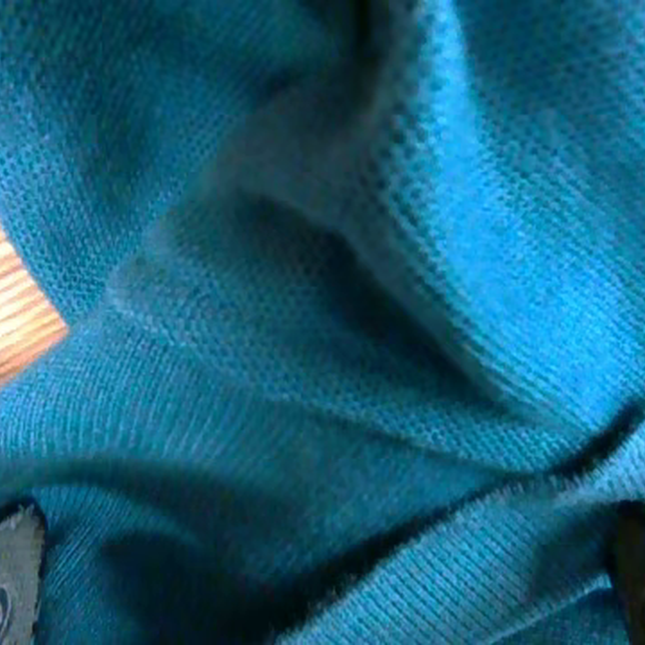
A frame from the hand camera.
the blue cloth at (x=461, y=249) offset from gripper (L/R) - right: 0.7 inches
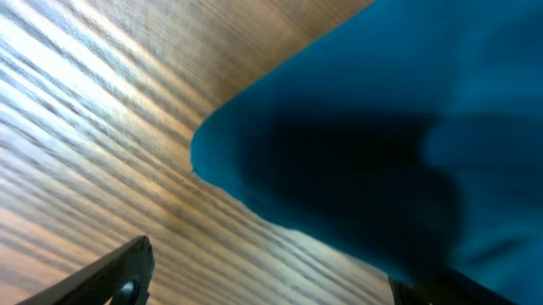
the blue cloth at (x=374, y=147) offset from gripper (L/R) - right: 1.4 inches
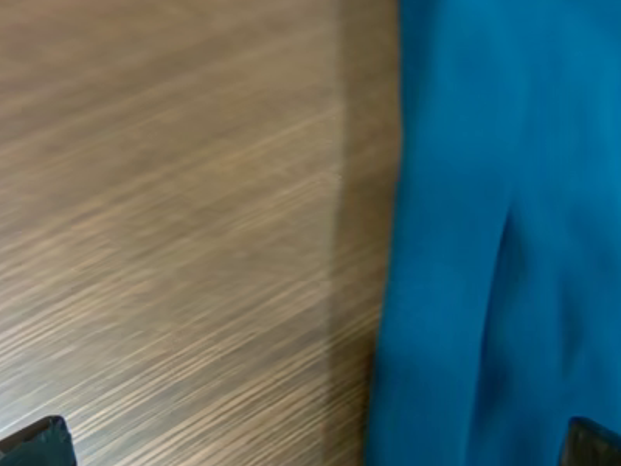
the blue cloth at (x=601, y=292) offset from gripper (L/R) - right: 5.0 inches
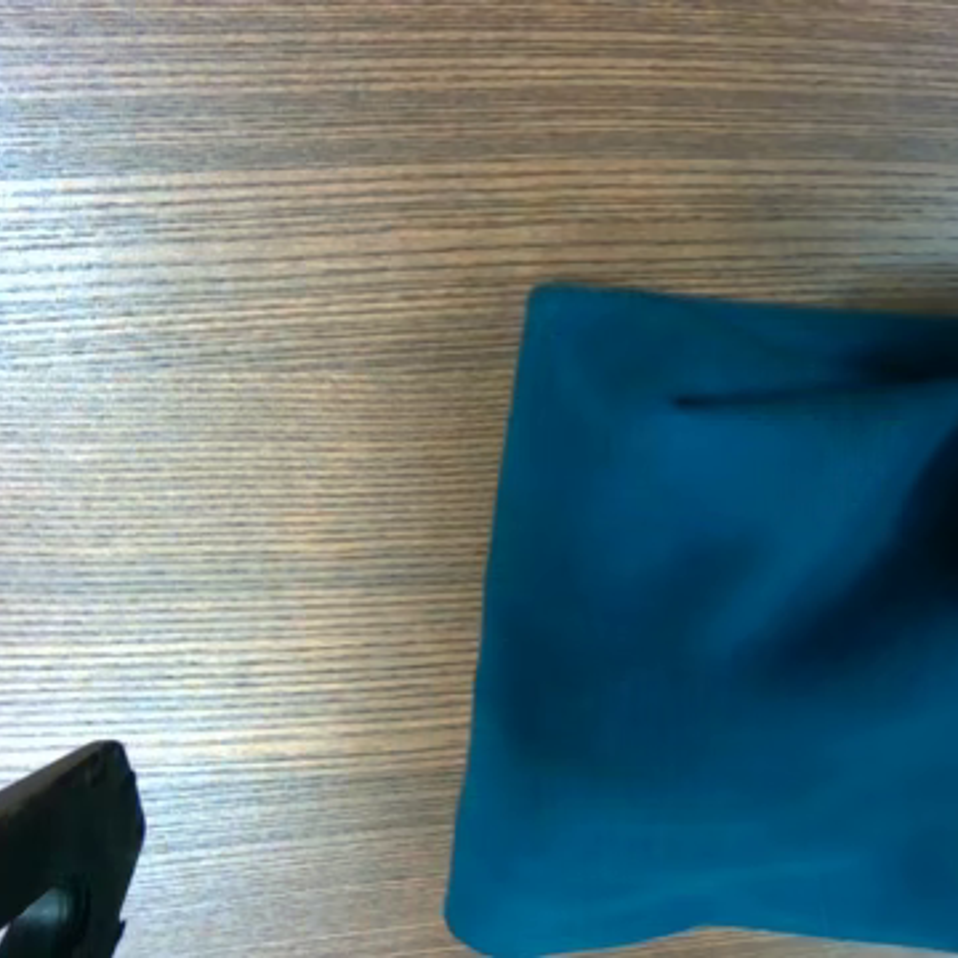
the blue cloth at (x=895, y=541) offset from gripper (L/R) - right: 3.3 inches
